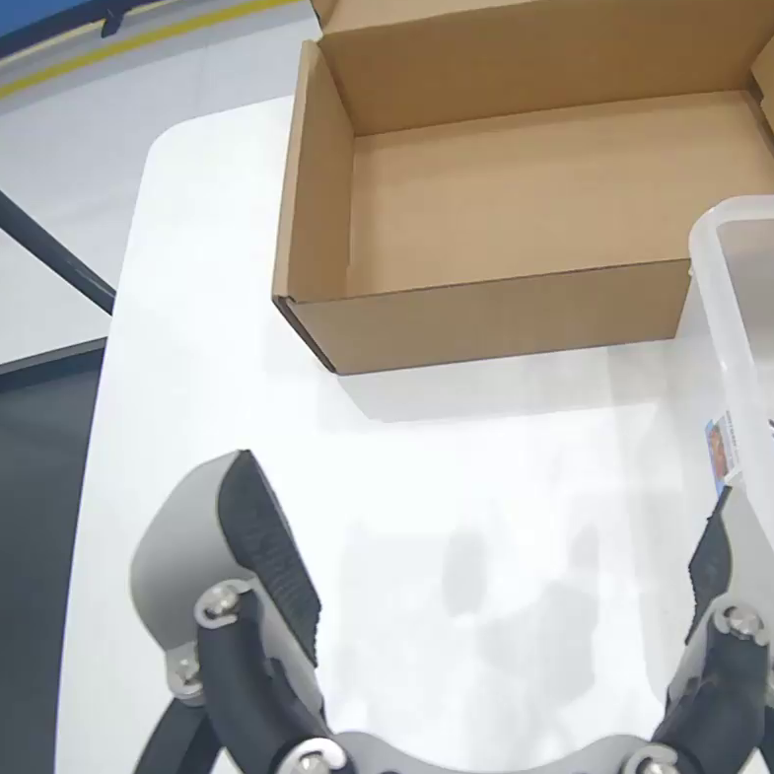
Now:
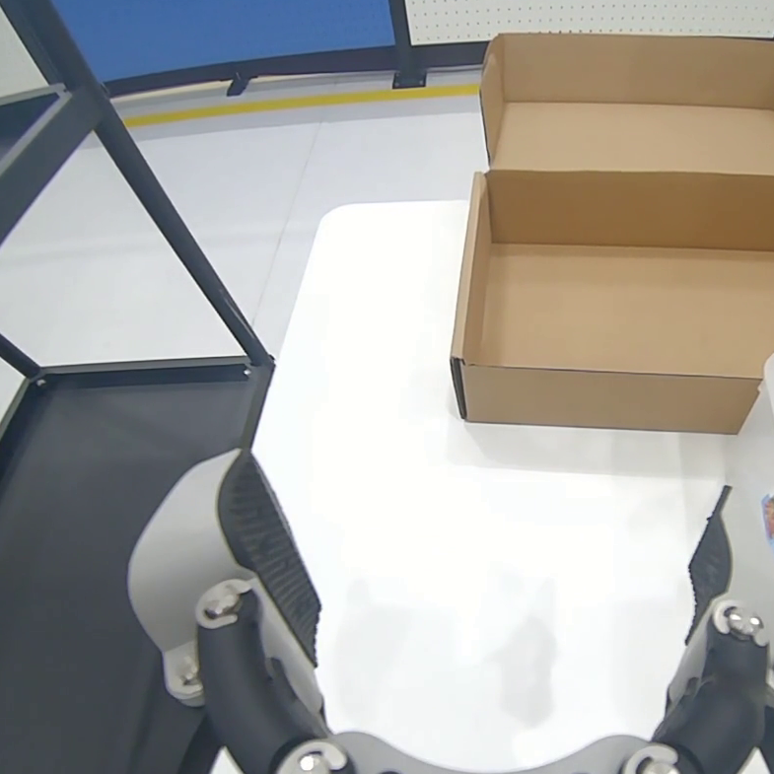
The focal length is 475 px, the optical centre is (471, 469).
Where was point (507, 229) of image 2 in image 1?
[368, 114]
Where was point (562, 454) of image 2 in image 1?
[460, 397]
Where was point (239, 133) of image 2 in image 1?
[125, 75]
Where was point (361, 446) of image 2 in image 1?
[219, 427]
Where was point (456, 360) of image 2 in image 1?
[281, 299]
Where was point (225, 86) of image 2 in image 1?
[98, 27]
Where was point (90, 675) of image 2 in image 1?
[34, 709]
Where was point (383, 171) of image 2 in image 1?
[289, 87]
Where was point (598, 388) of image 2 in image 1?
[480, 307]
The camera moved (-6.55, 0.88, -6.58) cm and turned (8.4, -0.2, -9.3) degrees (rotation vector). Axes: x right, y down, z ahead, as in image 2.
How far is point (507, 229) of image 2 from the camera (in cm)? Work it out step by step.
Match in image 1: (368, 114)
Lens distortion: too large to triangulate
Depth by eye ≈ 42.6 cm
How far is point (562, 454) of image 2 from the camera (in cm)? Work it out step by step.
Match in image 1: (460, 397)
Lens distortion: small
Without the rotation = (460, 397) rotated by (-8.4, 0.2, 9.3) degrees = (468, 466)
Parallax in x = 468 - 562 = -94 px
Pixels from centre = 468 - 471 = -3 px
Depth = (focal length * move right - pixels from centre * move ahead) / parallax = (475 * (-6.55) - (-3) * (-6.58)) / (-94) = (-3111.25 - 19.74) / (-94) = -3130.99 / (-94) = 33.3 cm
